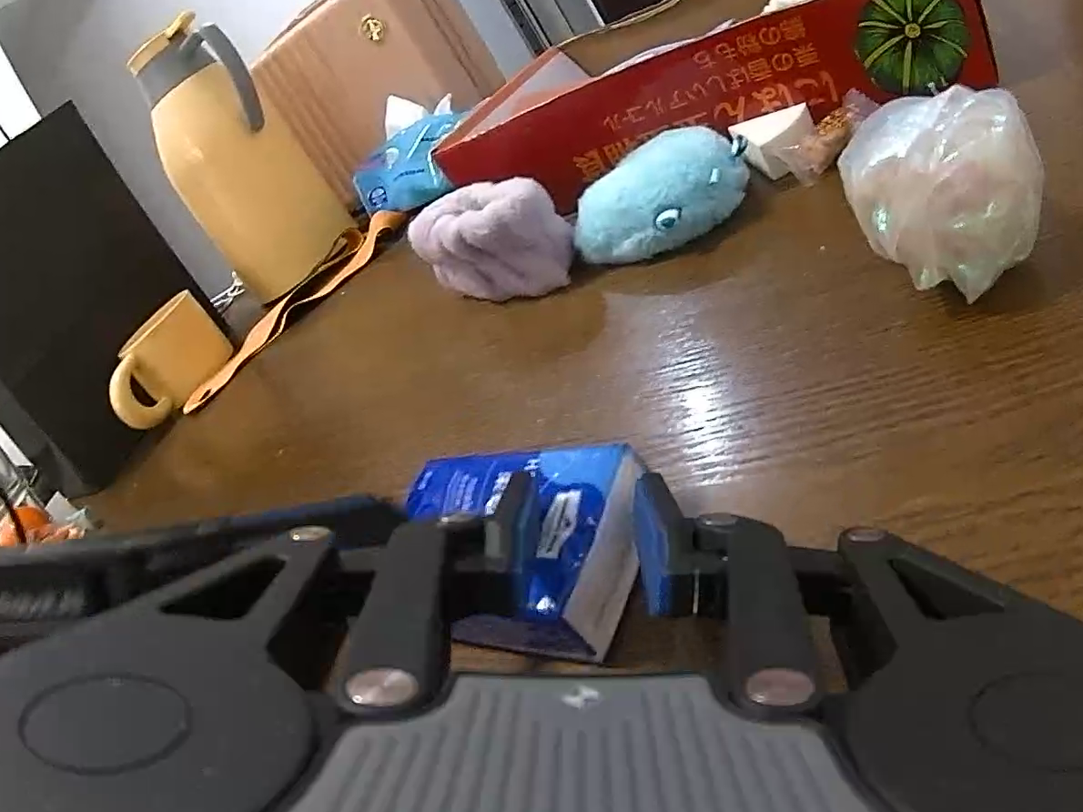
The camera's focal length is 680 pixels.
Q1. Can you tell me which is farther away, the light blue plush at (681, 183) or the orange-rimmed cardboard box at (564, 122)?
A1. the orange-rimmed cardboard box

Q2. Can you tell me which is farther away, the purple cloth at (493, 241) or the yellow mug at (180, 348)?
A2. the yellow mug

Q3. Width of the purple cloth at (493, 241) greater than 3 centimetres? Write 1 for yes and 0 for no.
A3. 1

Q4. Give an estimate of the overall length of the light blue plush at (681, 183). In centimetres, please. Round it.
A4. 9 centimetres

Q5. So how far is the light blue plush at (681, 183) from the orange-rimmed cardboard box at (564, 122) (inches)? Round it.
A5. 4 inches

